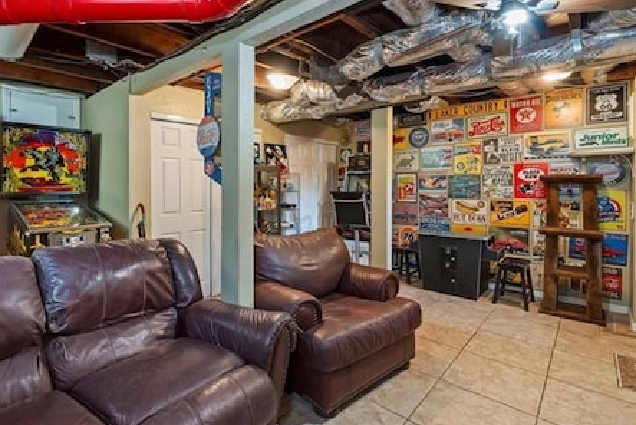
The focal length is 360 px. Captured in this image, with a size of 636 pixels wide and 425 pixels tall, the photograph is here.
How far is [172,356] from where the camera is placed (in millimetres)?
1744

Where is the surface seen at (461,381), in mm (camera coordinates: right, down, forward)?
(960, 1138, 2743)

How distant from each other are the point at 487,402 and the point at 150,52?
346 cm

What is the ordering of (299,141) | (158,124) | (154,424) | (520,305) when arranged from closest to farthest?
(154,424) < (158,124) < (520,305) < (299,141)

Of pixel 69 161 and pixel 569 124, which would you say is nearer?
pixel 69 161

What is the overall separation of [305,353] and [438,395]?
97cm

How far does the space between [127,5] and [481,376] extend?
3.19 m

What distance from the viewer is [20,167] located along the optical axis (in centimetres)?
274

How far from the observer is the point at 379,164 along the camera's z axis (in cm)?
447

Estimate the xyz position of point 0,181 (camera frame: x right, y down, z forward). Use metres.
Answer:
(-2.62, -0.25, 2.66)

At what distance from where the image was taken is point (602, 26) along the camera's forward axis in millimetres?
2467

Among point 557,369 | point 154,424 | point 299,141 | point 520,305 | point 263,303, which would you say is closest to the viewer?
point 154,424

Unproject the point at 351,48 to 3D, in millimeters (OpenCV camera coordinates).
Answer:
(279, -1484, 3113)

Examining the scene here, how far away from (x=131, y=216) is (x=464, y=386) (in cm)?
308

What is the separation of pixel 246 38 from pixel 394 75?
1976mm

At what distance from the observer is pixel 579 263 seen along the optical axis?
174 inches

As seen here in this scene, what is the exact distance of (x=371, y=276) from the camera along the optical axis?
298cm

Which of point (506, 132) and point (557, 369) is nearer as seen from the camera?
point (557, 369)

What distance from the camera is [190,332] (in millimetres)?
2028

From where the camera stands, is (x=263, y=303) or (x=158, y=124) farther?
(x=158, y=124)

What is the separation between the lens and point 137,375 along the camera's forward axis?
1.56 m

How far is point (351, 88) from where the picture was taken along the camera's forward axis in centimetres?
374

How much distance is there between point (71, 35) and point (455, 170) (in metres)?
4.68
